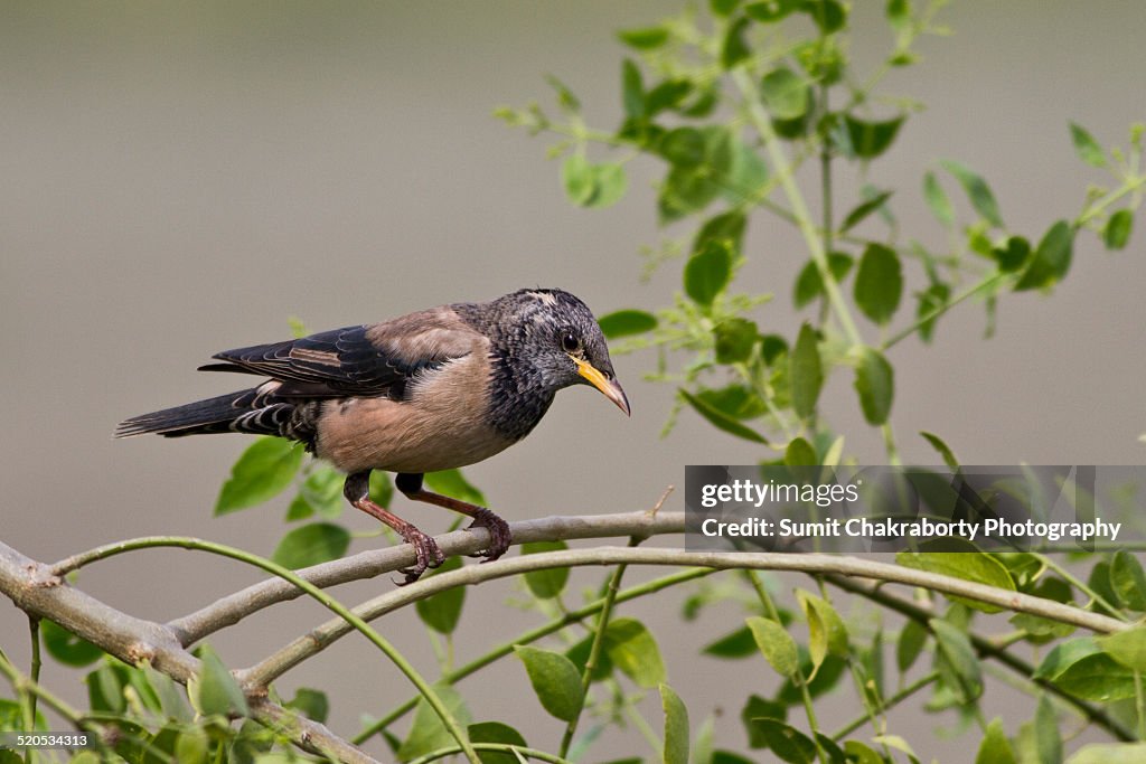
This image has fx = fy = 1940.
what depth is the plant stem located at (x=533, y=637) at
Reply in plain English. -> The estimated depth of the plant stem located at (x=533, y=637) from the camera is 76.2 centimetres.
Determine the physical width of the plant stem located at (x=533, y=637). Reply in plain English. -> To grasp the plant stem located at (x=533, y=637), the gripper must open about 0.4 centimetres.
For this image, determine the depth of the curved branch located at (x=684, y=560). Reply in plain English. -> From the lens, the curved branch located at (x=684, y=560) is about 66.5 centimetres away.
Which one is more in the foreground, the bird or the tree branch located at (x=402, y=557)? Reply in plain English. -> In the depth comparison of the bird and the tree branch located at (x=402, y=557), the closer one is the tree branch.
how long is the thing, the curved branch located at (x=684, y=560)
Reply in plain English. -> The real-world length of the curved branch located at (x=684, y=560) comes to approximately 29.5 centimetres.
